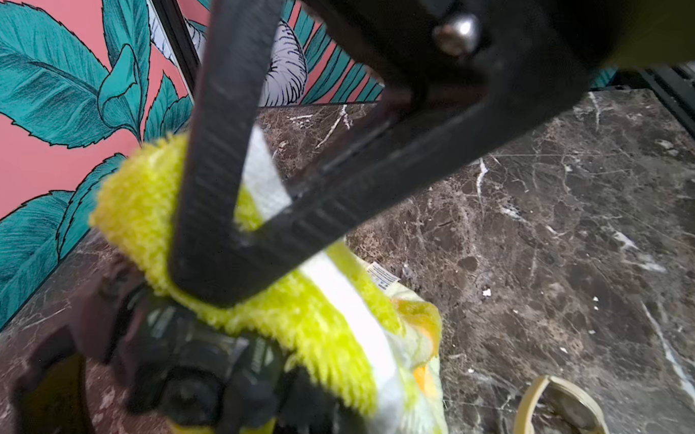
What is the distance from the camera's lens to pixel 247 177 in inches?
2.46

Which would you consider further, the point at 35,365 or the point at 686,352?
the point at 686,352

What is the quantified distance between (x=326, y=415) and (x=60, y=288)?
1.455 ft

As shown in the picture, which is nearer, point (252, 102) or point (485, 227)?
point (252, 102)

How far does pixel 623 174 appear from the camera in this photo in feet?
1.242

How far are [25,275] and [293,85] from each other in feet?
1.600

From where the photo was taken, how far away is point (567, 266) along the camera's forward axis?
31.5 centimetres

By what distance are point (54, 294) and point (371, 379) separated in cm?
44.6

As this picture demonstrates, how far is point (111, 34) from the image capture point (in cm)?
48.1

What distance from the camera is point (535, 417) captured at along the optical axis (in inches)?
9.66

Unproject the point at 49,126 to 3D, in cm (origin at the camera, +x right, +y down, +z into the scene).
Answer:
(-39.1, -11.1, 40.9)

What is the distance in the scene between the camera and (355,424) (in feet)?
0.249

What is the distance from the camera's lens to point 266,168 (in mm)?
64

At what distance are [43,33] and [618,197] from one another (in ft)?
2.248

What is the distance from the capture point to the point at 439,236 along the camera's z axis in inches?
13.99

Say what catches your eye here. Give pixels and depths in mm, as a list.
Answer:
- black watch (190, 361): 63 mm
- yellow cloth (316, 324): 76 mm

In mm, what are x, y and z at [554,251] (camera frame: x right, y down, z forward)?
(185, 27, 327)

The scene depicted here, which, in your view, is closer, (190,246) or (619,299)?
(190,246)
